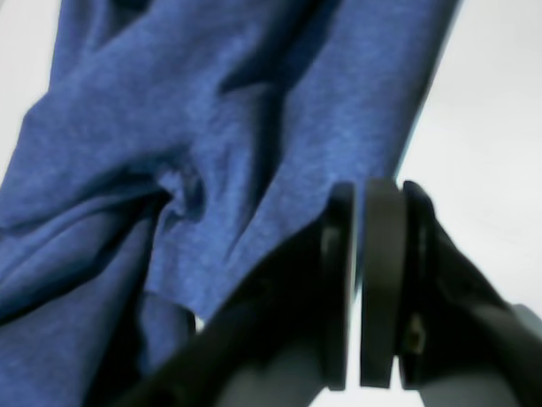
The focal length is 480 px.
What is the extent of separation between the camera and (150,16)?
232 millimetres

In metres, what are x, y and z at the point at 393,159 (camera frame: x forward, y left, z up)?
(0.194, -0.051, 0.018)

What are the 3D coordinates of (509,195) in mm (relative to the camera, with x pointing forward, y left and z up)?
(160, -85, 3)

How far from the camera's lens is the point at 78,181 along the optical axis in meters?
0.250

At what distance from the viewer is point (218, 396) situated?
0.211ft

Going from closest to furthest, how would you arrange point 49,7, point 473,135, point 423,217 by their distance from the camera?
point 423,217, point 473,135, point 49,7

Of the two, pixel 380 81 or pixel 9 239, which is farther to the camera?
pixel 9 239

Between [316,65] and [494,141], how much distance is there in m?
0.090

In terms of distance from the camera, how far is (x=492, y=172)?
16.8cm

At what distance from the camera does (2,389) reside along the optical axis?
0.751ft

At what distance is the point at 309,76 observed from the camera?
0.224 meters

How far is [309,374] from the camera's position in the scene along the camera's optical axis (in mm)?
93

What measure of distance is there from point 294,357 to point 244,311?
0.013 m

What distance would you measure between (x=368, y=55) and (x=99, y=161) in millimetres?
131

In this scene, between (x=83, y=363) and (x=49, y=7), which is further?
(x=49, y=7)

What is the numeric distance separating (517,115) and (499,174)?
0.023 meters

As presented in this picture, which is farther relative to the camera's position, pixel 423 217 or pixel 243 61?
pixel 243 61

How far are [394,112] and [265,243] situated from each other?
75 millimetres

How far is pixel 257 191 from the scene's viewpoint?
0.716 ft

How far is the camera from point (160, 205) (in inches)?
10.19

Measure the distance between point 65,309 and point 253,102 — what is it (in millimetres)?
125

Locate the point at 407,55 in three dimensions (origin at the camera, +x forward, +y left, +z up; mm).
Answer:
(195, -56, 61)

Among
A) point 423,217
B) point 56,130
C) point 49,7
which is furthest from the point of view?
point 49,7
